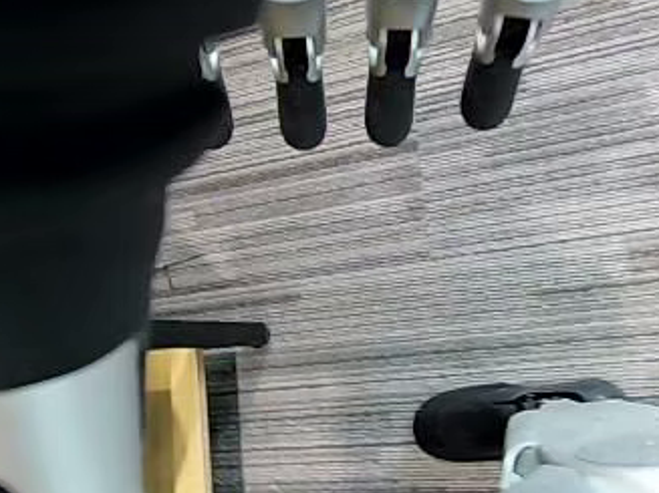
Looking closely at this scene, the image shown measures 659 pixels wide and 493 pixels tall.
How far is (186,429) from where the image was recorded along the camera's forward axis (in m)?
0.549

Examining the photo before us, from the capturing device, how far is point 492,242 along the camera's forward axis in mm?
598

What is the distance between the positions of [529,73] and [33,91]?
1.989ft

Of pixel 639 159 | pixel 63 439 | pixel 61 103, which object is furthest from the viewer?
pixel 639 159

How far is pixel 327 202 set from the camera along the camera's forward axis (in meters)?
0.648

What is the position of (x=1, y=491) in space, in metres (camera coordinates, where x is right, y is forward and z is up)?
(-0.048, 0.088, -0.036)

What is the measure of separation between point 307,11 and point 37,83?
120 mm

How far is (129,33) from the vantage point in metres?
0.063

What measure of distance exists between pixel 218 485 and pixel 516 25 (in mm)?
587

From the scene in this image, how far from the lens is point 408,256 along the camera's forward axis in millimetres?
617

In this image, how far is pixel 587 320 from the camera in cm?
56.8

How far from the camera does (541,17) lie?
0.167 meters

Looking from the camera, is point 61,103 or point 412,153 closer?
point 61,103

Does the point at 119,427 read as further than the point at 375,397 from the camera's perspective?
No

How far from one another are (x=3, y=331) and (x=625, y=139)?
1.951 feet

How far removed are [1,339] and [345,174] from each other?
0.580 metres

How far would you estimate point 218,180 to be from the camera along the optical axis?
0.687 metres

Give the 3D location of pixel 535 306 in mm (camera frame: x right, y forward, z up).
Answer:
(182, 580, -55)

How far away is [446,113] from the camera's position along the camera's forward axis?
62.7cm

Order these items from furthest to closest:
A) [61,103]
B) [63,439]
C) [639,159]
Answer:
[639,159] → [63,439] → [61,103]

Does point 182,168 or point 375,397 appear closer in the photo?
point 182,168

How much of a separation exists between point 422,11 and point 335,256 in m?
0.473

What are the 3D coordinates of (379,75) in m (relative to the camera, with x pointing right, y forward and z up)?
(0.015, 0.196, 0.052)
